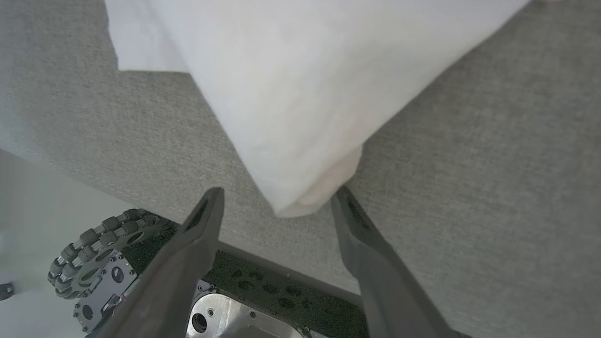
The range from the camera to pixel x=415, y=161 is 87 millimetres.
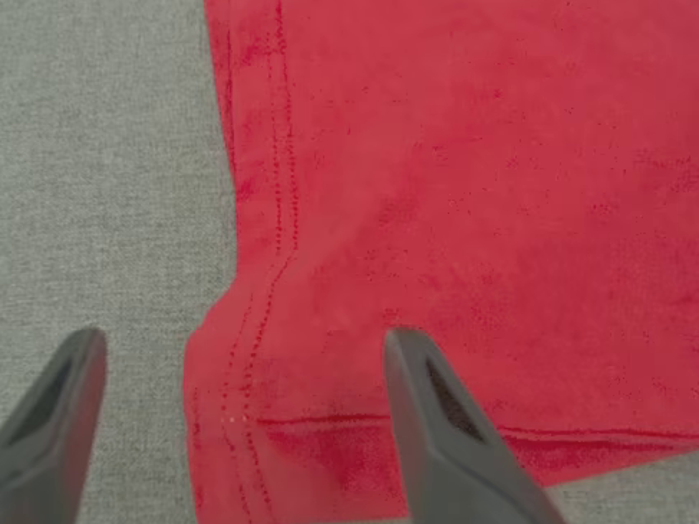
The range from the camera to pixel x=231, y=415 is 151 millimetres.
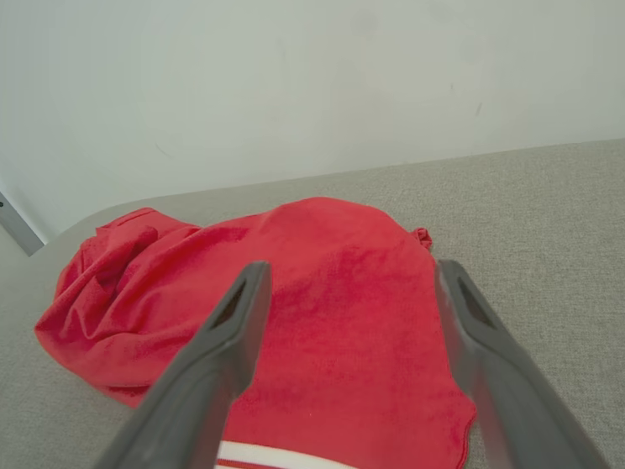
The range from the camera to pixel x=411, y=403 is 198 millimetres.
